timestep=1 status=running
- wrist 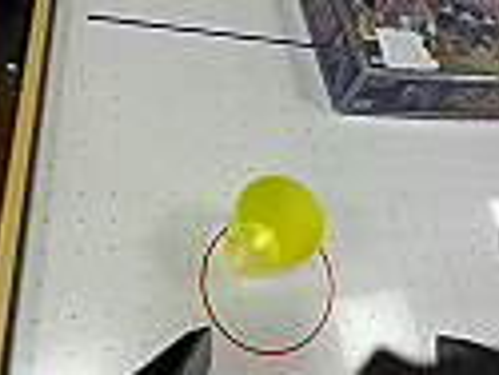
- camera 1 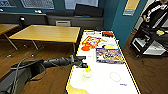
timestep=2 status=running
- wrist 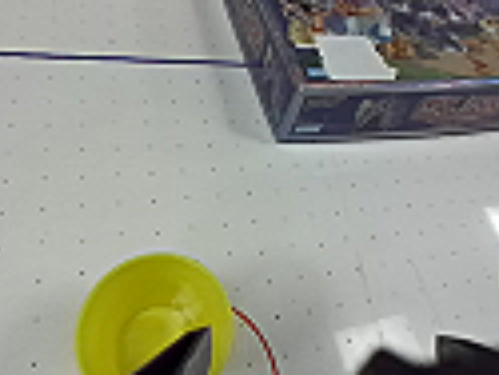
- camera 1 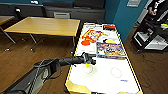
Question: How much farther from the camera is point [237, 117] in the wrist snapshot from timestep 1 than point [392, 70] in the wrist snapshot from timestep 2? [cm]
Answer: 7 cm.

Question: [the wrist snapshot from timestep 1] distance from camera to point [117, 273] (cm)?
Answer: 30 cm.

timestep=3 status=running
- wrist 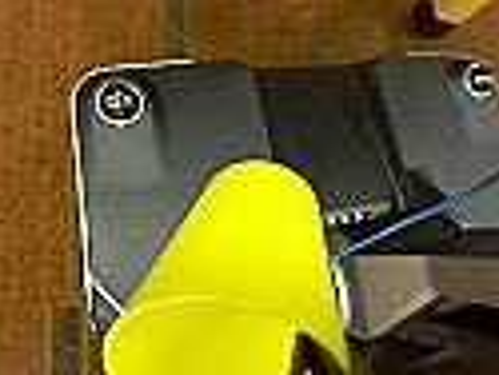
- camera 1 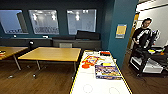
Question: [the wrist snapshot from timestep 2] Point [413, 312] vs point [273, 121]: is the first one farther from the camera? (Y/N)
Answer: N.

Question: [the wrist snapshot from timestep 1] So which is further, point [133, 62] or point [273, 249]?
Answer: Point [133, 62].

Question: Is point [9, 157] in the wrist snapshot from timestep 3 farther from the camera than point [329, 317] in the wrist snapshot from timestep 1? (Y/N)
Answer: Y.

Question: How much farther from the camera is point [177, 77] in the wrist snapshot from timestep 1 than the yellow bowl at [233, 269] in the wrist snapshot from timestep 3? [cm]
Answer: 28 cm.

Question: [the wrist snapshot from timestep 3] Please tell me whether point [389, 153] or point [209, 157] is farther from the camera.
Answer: Point [389, 153].

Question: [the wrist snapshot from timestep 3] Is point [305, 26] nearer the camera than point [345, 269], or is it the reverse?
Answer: Point [345, 269].

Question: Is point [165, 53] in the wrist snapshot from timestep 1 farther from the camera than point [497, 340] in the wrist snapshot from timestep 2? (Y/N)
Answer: Y.

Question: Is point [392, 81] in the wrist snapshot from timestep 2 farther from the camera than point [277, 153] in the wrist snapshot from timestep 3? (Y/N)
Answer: N.

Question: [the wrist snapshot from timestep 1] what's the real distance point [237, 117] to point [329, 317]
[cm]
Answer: 22 cm.

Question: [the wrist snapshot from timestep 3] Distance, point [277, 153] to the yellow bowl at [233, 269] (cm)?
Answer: 39 cm.

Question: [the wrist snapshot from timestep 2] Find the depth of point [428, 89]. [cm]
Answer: 32 cm.

